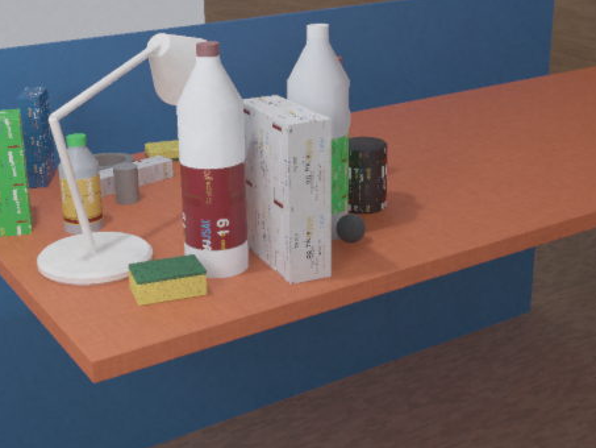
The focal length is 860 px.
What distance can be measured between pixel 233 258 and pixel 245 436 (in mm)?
1215

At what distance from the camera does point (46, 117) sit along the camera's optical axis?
1.555 metres

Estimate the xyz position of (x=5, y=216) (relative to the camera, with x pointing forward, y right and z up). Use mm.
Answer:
(1304, -454, 10)

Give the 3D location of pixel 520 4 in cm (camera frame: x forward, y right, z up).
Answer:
(253.4, 62.9, 62.6)

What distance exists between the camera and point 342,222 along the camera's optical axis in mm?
1268

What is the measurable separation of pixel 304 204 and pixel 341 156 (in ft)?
0.552

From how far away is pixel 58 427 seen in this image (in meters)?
2.042

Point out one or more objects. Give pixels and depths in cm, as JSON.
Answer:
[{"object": "sponge", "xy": [167, 280], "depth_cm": 108.9}, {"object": "cylinder", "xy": [126, 183], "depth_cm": 143.8}, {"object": "box", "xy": [37, 136], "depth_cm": 150.9}]

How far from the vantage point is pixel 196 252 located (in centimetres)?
116.2

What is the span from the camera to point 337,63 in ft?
4.037

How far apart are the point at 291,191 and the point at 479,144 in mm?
775

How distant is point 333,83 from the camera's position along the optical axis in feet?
3.992

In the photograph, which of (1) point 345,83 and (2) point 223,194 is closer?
(2) point 223,194

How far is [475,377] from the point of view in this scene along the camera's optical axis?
2569mm

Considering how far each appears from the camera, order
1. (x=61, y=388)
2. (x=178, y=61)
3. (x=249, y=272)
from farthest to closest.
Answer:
(x=61, y=388), (x=178, y=61), (x=249, y=272)

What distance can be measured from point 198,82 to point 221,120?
0.058 m

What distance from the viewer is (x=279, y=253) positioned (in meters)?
1.166

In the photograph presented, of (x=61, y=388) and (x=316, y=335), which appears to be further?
(x=316, y=335)
